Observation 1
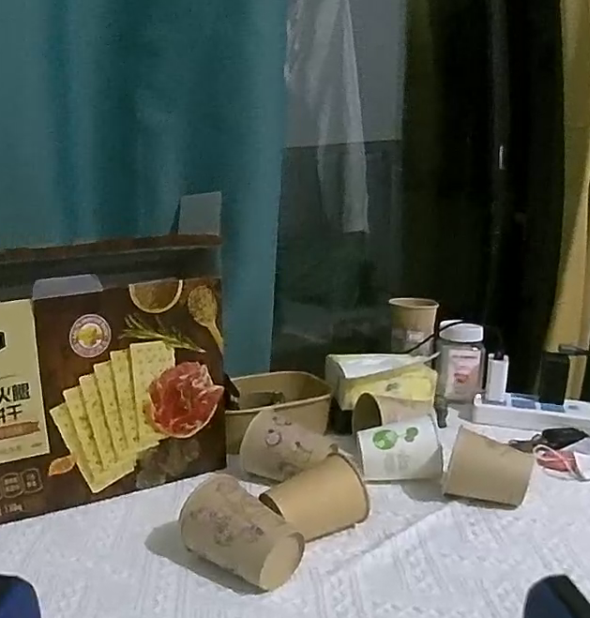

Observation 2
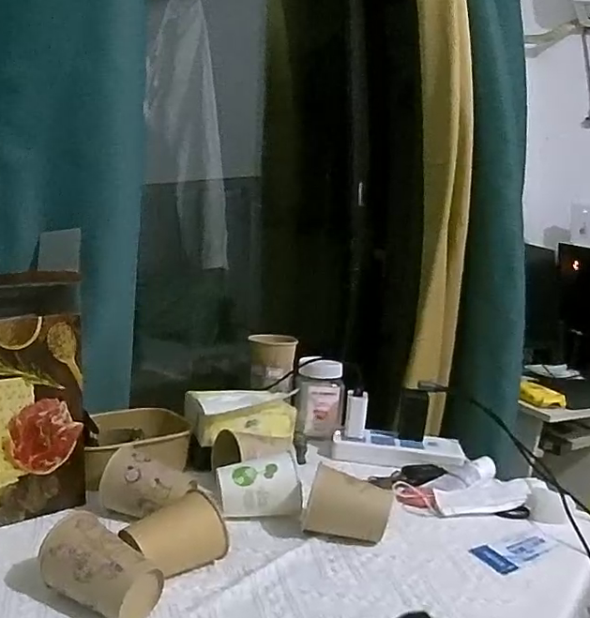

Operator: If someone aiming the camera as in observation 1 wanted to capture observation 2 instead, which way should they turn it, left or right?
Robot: Right.
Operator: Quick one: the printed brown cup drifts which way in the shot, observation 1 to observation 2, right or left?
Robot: Left.
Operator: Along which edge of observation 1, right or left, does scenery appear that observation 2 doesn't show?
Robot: Left.
